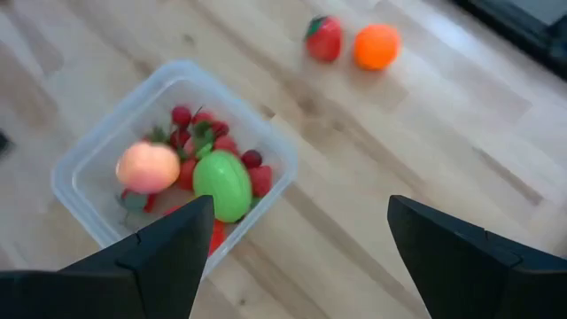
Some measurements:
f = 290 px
- If the robot picked up the berry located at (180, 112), would it need to carry it left or right to reach the red fruit located at (323, 36)?
A. right
B. left
- A.
- Suppose the gripper extends 440 millimetres forward. Do the fingertips end up beyond the point level with the red fruit located at (323, 36)?
A. No
B. Yes
- B.
- Should the gripper go down or up in the frame to widen its gap from the red fruit located at (323, 36)?
A. down
B. up
- A.
- If someone slid the berry over to the red fruit located at (323, 36), would it travel up or down in the frame?
A. up
B. down
- A.
- Will the fingertips go beyond the berry if the gripper is pushed forward 370 millimetres?
A. No
B. Yes
- B.
